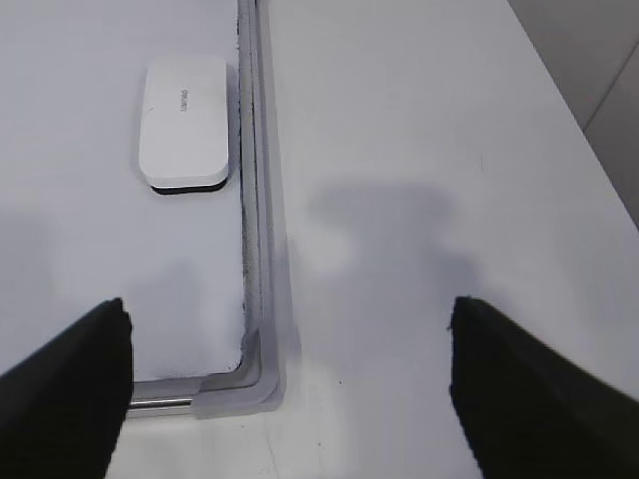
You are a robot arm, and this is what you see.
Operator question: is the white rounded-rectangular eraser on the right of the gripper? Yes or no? no
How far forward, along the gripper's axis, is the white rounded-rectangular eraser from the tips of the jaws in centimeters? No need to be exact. around 27 cm
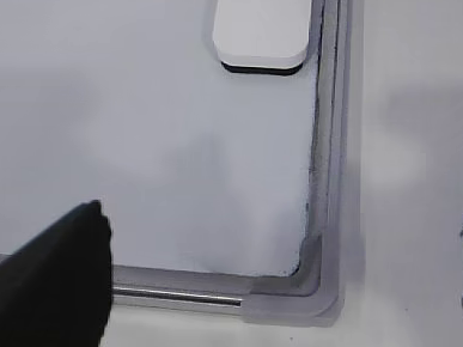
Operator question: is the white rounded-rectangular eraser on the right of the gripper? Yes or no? no
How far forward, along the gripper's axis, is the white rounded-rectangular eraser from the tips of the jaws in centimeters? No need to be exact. around 26 cm
